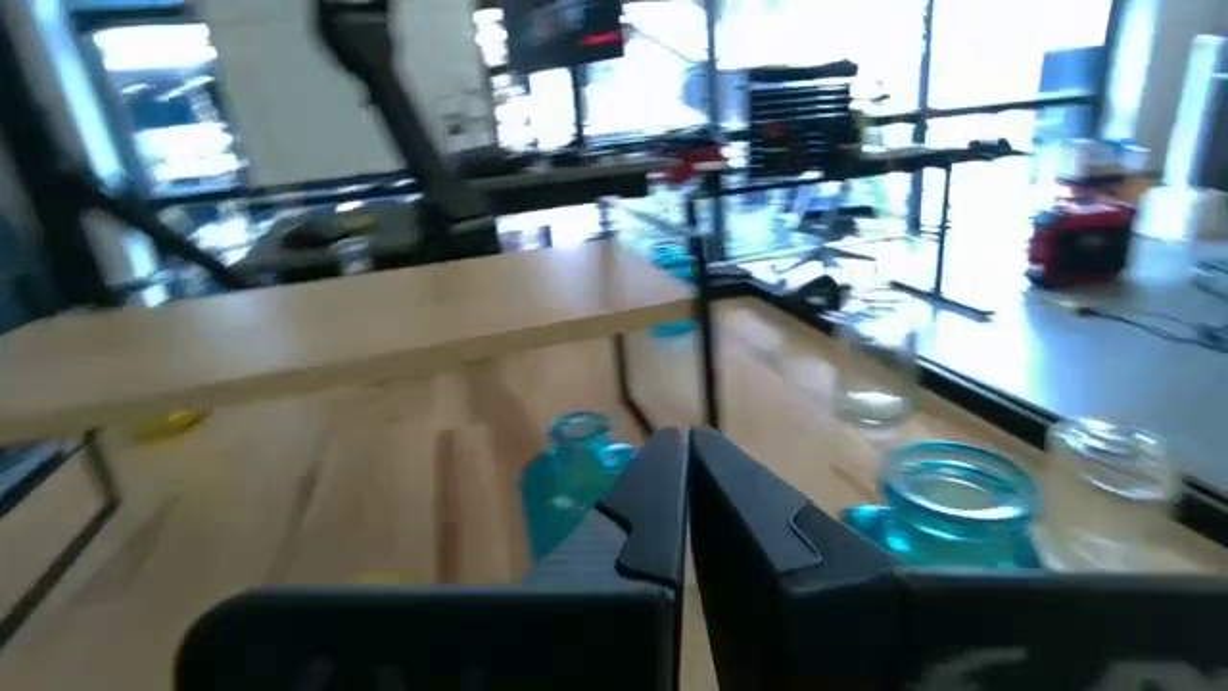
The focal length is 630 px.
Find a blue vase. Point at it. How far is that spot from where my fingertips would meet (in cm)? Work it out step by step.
Where the fingertips would meet: pixel (686, 452), depth ~ 10.9 cm
Blue vase: pixel (568, 476), depth ~ 28.2 cm
Ahead = object depth - fingertip depth = 28.2 - 10.9 = 17.3 cm
Right of the fingertips ~ -3.6 cm
Down from the fingertips ~ 4.1 cm
Total distance = sqrt(ahead**2 + right**2 + down**2) = sqrt(17.3**2 + (-3.6)**2 + 4.1**2) = 18.1 cm
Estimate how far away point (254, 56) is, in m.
2.673
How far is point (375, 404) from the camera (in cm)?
59.0
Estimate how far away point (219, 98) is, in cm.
271.7
